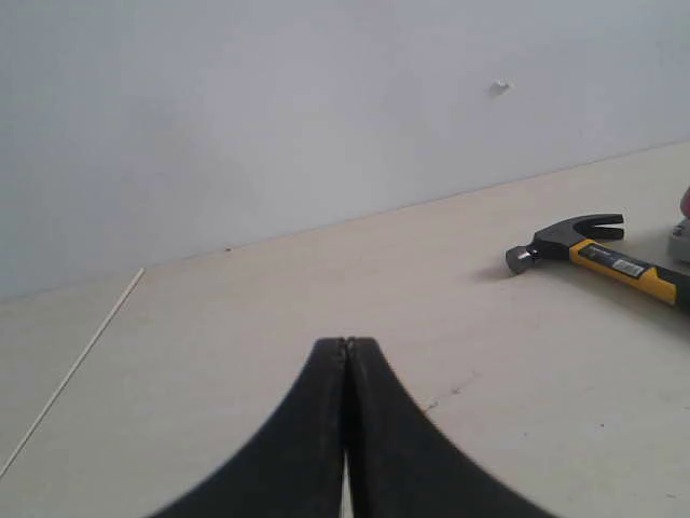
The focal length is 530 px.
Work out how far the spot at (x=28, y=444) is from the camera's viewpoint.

47.9 cm

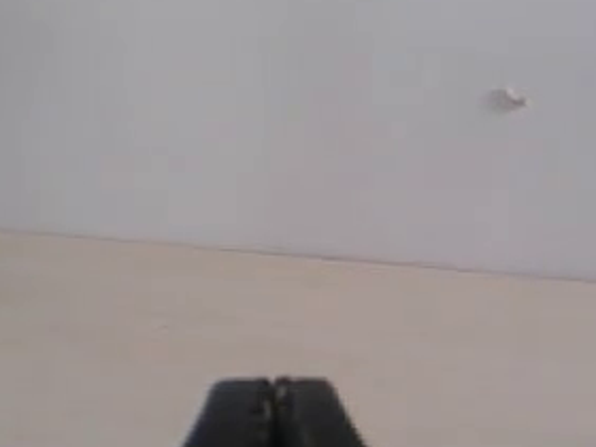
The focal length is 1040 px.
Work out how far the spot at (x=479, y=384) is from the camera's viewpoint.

59.1 cm

